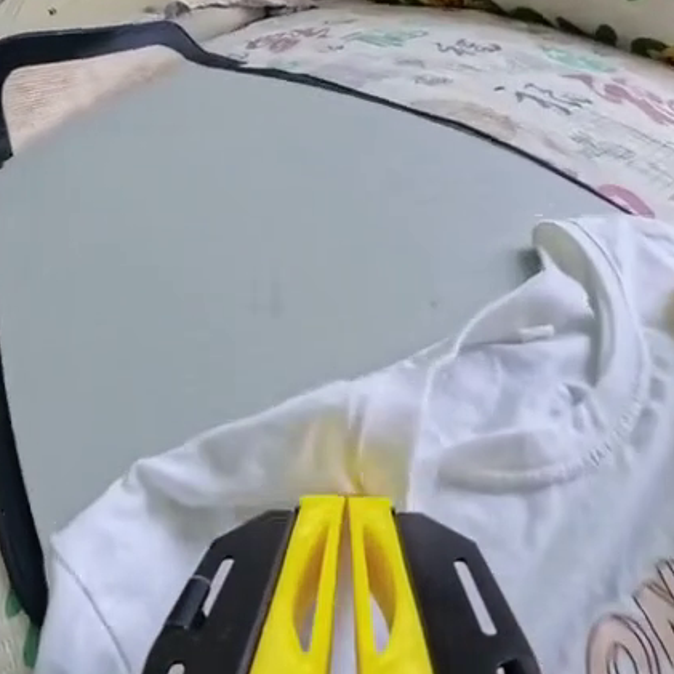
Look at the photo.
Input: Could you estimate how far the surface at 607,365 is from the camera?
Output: About 0.226 m from the camera.
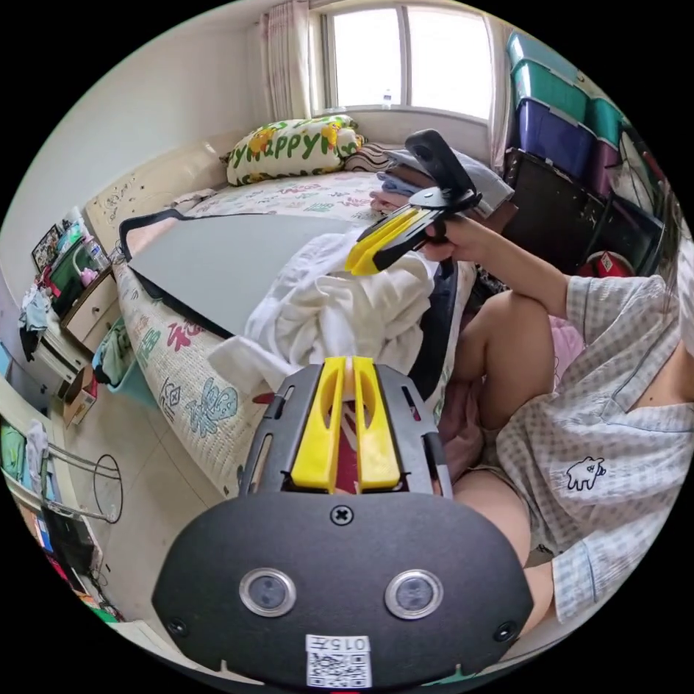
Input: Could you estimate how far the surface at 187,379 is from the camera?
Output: About 0.273 m from the camera.
